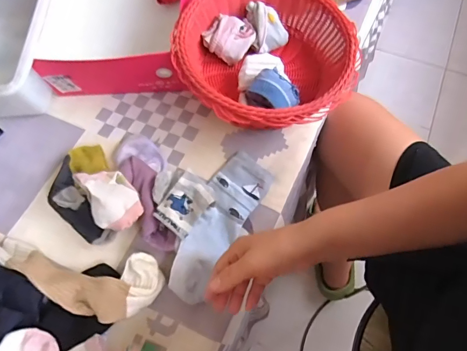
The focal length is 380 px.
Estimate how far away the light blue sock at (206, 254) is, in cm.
51.7
